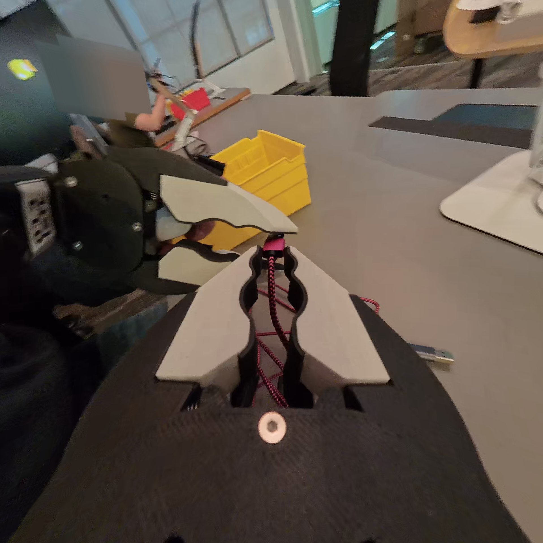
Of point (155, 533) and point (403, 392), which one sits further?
point (403, 392)

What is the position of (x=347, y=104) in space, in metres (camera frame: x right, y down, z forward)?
(0.243, -0.532, 0.725)

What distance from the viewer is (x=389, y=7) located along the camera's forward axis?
13.284ft

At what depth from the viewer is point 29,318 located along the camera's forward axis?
0.334m

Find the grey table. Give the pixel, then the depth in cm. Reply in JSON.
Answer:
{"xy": [382, 264], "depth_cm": 28.4}

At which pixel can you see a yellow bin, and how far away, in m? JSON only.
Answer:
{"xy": [264, 176], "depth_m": 0.354}

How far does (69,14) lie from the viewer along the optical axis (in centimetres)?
315.7

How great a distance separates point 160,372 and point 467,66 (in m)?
3.527

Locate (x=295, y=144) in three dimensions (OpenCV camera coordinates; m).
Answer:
(0.039, -0.207, 0.370)

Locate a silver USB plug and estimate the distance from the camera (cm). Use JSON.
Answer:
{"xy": [435, 354], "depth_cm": 19.3}

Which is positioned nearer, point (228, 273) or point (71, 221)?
point (228, 273)

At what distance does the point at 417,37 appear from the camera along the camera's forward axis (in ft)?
9.600

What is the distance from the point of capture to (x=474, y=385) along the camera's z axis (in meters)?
0.179

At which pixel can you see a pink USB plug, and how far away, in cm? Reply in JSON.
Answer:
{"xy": [273, 244], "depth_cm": 14.8}

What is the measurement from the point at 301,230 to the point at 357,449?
1.175ft

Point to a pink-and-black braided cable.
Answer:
(271, 282)

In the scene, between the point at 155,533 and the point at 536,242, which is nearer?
the point at 155,533

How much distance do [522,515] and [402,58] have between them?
456.3 centimetres

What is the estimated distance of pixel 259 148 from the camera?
1.698ft

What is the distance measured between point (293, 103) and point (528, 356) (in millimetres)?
1135

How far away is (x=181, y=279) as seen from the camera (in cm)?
16.2

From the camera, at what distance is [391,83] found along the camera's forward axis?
8.720 ft
